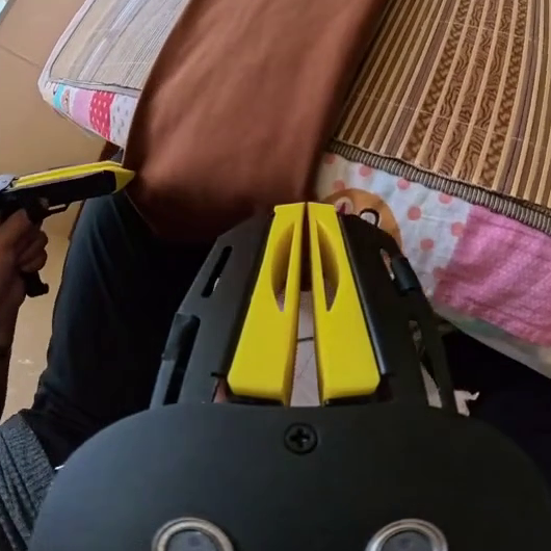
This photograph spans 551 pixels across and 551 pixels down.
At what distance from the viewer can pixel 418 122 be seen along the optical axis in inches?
6.17

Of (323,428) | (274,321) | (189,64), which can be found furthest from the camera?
(189,64)

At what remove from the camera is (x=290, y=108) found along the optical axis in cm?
17.7

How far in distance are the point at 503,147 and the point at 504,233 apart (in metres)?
0.053

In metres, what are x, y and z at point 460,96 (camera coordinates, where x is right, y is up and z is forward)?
(0.123, 0.113, 0.143)

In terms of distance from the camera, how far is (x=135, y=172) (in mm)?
256

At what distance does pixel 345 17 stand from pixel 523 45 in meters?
0.139

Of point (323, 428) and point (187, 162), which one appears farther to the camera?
point (187, 162)

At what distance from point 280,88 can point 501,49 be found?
171mm

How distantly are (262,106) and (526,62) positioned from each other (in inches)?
7.85

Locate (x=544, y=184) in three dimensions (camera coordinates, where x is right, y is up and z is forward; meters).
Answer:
(0.155, 0.044, 0.118)

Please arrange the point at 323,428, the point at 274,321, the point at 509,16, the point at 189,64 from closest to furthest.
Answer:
the point at 323,428 < the point at 274,321 < the point at 509,16 < the point at 189,64

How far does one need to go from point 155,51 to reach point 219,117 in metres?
0.231

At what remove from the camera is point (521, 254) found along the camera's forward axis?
0.130 m

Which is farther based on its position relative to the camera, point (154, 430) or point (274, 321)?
point (274, 321)

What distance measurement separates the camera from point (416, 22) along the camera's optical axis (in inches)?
6.09

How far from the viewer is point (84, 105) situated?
0.400 metres

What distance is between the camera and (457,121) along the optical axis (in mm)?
144

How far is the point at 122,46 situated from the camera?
356 mm

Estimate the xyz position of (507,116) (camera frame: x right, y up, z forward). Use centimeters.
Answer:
(14.7, 9.2, 12.7)

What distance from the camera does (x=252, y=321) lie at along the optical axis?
0.078m

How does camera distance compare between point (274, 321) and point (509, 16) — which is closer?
point (274, 321)

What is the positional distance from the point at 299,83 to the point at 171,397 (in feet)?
0.648
